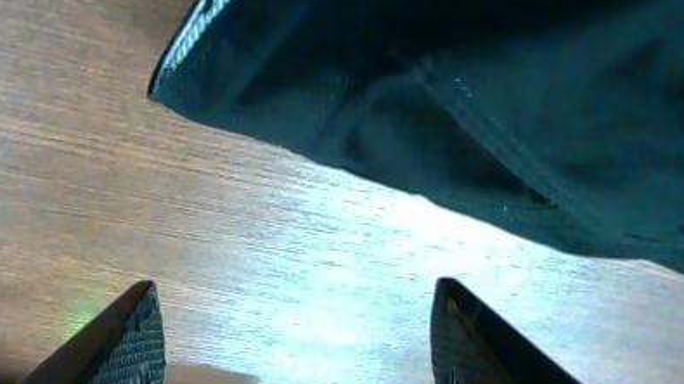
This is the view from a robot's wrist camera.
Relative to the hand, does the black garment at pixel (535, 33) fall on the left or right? Right.
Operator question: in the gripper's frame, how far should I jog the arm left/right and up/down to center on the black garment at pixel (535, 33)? Right by 5.5 cm; up by 3.1 cm.
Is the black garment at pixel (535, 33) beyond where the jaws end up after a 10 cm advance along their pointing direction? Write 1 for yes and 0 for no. 0
